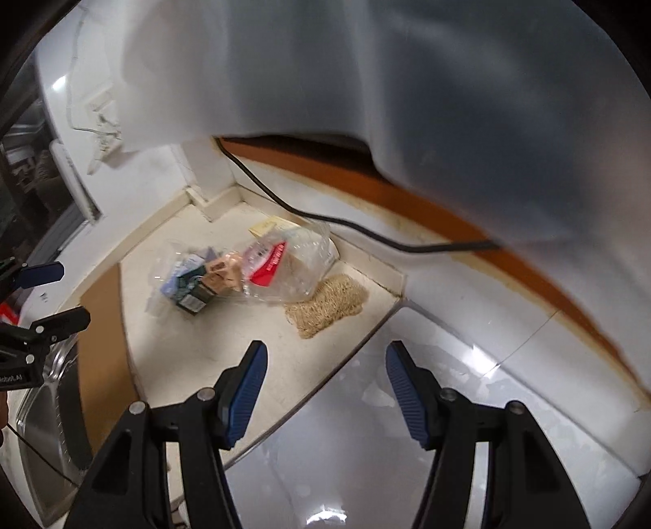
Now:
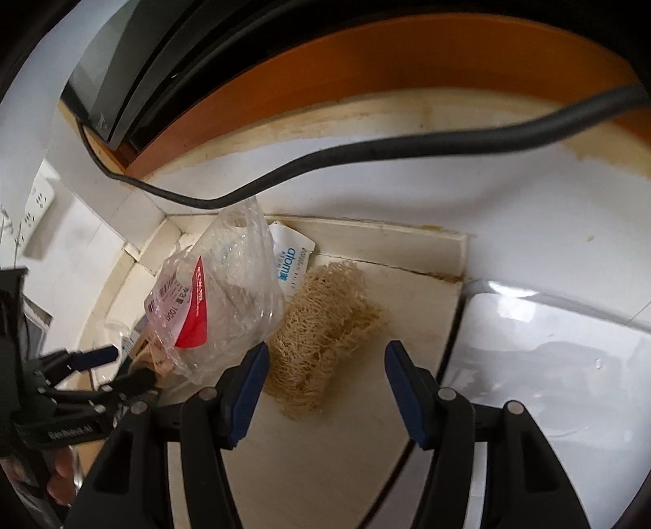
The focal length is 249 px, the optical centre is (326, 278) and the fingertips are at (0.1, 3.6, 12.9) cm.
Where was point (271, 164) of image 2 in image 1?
[332, 210]
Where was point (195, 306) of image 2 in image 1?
[269, 263]
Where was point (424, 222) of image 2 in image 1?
[388, 261]
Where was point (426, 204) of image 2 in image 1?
[391, 254]
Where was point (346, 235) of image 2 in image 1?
[352, 253]
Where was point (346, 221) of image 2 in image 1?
[355, 246]
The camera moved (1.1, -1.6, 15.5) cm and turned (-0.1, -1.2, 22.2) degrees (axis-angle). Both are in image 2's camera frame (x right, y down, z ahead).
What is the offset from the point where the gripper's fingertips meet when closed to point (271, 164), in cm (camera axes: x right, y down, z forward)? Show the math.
In image 1: (332, 210)
Lens distortion: too large to triangulate
Depth by eye ≈ 13.7 cm
Right of the camera ≈ -3.3 cm
Down from the camera ≈ -6.9 cm
From the fingertips = (right, down, depth) − fingertips = (-3.3, -6.9, 13.7) − (0.1, 3.6, 12.9) = (-3.4, -10.5, 0.8) cm
Would the fingertips close on that exact spot? no
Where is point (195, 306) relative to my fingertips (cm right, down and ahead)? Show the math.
In image 1: (269, 263)
Lens distortion: too large to triangulate
Depth by eye ≈ 13.1 cm
Right of the camera ≈ -7.7 cm
Down from the camera ≈ 1.6 cm
From the fingertips = (right, down, depth) − fingertips = (-7.7, 1.6, 13.1) − (0.1, 3.6, 12.9) = (-7.8, -2.0, 0.2) cm
Would the fingertips close on that exact spot? no
